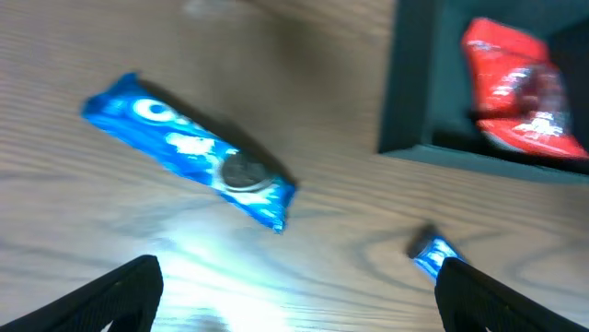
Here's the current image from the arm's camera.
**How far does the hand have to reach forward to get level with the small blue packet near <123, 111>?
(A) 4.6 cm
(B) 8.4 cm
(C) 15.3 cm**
(C)

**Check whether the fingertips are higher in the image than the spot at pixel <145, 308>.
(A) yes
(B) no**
(A)

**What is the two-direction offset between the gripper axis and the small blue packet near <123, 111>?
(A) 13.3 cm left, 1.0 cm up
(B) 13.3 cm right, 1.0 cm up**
(A)

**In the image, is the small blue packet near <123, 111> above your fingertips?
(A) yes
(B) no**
(A)

